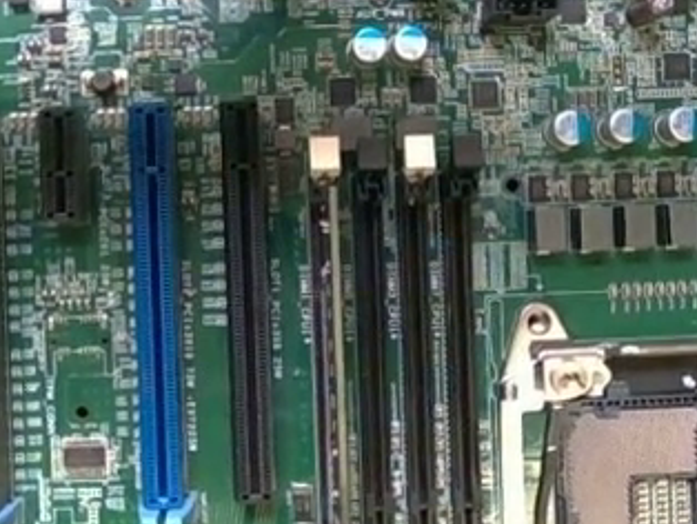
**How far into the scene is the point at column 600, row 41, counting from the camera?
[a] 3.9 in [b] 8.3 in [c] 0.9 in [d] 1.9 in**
b

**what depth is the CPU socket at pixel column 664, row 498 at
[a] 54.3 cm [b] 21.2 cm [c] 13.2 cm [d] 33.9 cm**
b

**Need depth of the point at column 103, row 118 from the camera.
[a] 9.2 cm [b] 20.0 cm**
b

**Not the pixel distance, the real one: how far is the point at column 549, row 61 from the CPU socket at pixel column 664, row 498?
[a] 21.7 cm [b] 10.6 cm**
b

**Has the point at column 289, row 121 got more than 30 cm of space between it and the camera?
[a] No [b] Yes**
a

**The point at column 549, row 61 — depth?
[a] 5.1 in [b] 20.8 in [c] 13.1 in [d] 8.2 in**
d

